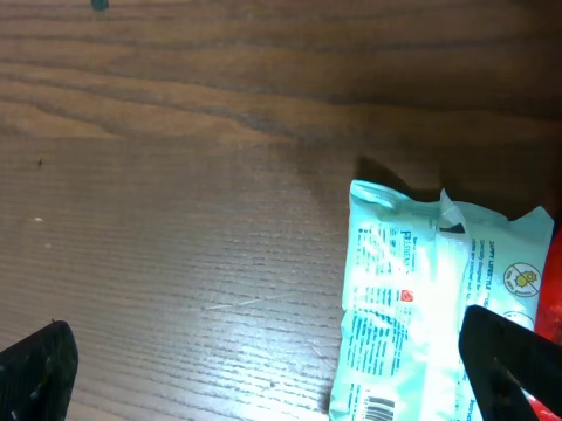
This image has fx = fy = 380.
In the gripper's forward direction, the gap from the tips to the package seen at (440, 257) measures 60 mm.
